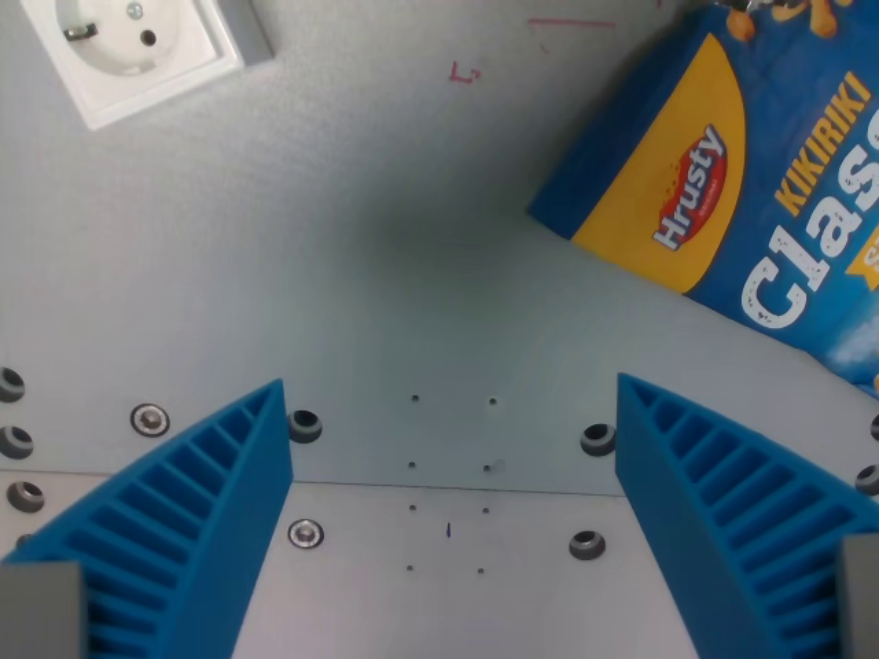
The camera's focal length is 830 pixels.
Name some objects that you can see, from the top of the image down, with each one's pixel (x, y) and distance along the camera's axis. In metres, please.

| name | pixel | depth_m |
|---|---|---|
| white power socket | [116, 59] | 0.293 |
| blue snack bag | [735, 170] | 0.311 |

